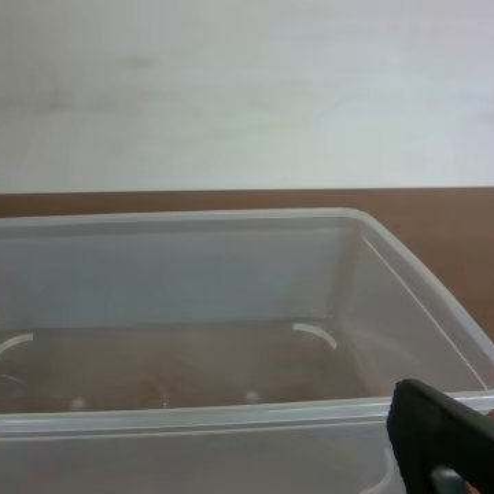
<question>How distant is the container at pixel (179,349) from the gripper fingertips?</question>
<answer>26 cm.</answer>
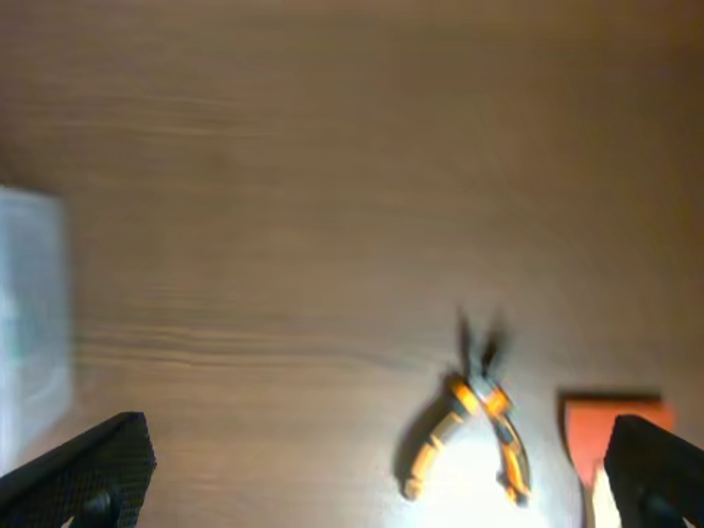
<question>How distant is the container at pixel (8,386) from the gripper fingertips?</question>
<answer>27 cm.</answer>
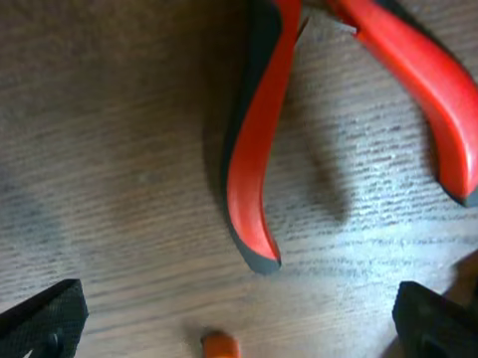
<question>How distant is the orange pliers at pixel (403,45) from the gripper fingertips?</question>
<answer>8 cm.</answer>
